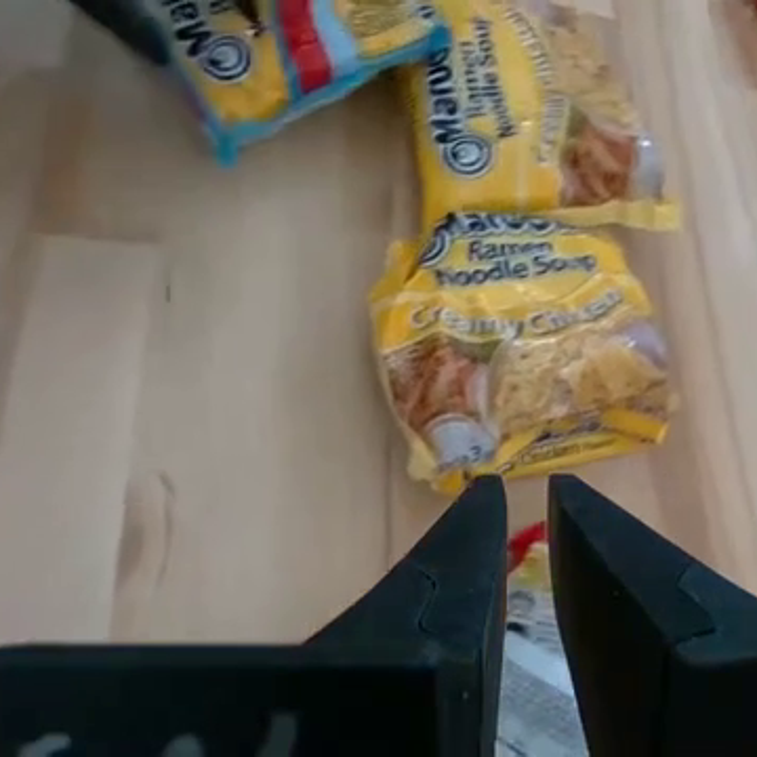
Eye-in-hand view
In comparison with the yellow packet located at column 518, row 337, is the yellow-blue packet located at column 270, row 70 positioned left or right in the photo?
Left

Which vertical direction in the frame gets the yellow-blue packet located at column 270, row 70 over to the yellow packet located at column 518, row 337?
Down

